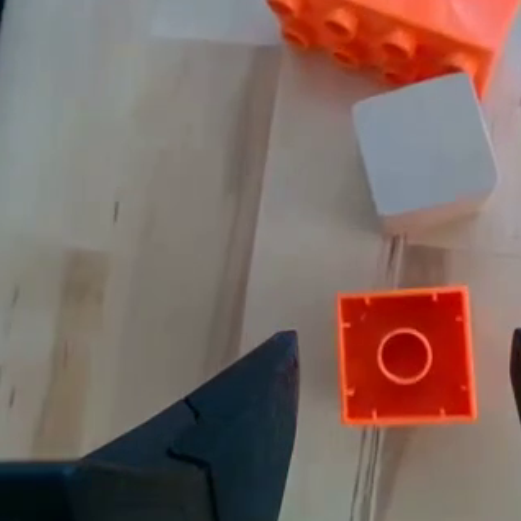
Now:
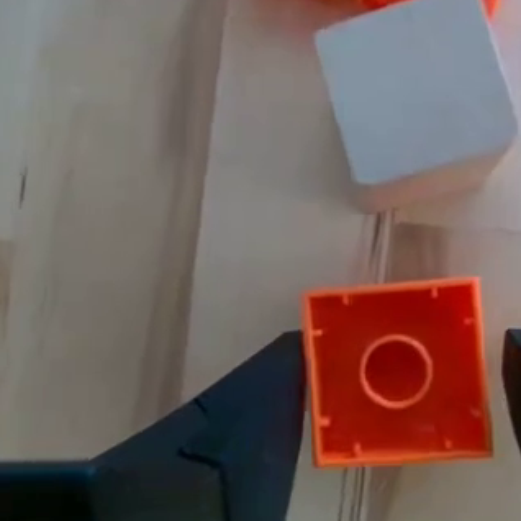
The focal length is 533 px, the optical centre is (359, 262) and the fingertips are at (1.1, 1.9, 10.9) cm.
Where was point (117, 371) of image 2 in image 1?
[185, 353]
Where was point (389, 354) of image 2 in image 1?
[399, 343]
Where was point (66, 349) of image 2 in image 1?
[147, 337]
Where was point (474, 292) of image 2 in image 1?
[464, 297]
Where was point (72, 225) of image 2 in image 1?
[154, 242]
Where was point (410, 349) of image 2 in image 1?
[415, 339]
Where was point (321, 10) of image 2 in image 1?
[354, 79]
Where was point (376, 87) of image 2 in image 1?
[395, 146]
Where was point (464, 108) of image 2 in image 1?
[458, 163]
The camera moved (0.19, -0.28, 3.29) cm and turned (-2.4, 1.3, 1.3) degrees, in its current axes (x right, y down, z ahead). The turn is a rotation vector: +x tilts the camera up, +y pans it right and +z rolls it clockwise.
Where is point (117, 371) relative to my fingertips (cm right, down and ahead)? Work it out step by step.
Same point in image 1: (185, 353)
Lens distortion: small
With the camera's turn undone = (185, 353) rotated by (2.4, -1.3, -1.3) degrees = (175, 335)
Shift in x = 175 − 117 = 58 px
Pixels from centre = 175 − 359 = -184 px
Depth = (focal length × move right − pixels from centre × move ahead) / shift = (533 × 0.19 − (-184) × 3.29) / 58 = (101.27 − (-605.36)) / 58 = 706.63 / 58 = 12.2 cm
Right of the camera = (x − centre x) × depth / focal length = (117 − 359) × 12.2 / 533 = -5.5 cm
Down from the camera = (y − centre y) × depth / focal length = (371 − 262) × 12.2 / 533 = 2.5 cm
Offset = (right, down, depth) − fingertips = (-5.5, 2.5, 12.2) − (1.1, 1.9, 10.9) = (-6.6, 0.6, 1.3) cm
Between the fingers? no
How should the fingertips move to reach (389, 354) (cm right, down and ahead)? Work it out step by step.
Same point in image 1: (399, 343)
Lens distortion: small
With the camera's turn undone = (399, 343) rotated by (2.4, -1.3, -1.3) degrees = (388, 319)
Shift in y = 319 − 354 = -35 px
Pixels from centre = 319 − 262 = 57 px
Depth = (focal length × move down − pixels from centre × move ahead) / shift = (533 × (-0.28) − 57 × 3.29) / (-35) = (-149.24 − 187.53) / (-35) = -336.77 / (-35) = 9.6 cm
Right of the camera = (x − centre x) × depth / focal length = (389 − 359) × 9.6 / 533 = 0.5 cm
Down from the camera = (y − centre y) × depth / focal length = (354 − 262) × 9.6 / 533 = 1.7 cm
Offset = (right, down, depth) − fingertips = (0.5, 1.7, 9.6) − (1.1, 1.9, 10.9) = (-0.6, -0.2, -1.3) cm
Between the fingers? yes
